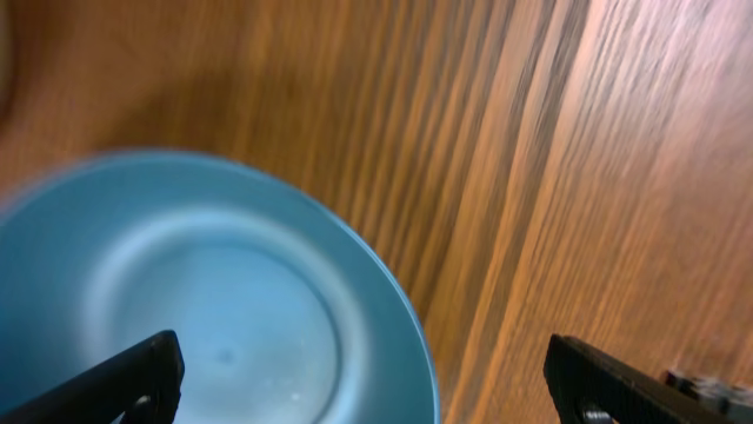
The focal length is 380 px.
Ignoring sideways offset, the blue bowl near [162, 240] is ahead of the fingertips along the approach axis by 3 in.
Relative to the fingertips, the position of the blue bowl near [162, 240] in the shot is higher.
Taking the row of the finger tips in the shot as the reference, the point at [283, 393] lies below it.
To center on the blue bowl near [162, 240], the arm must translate left.
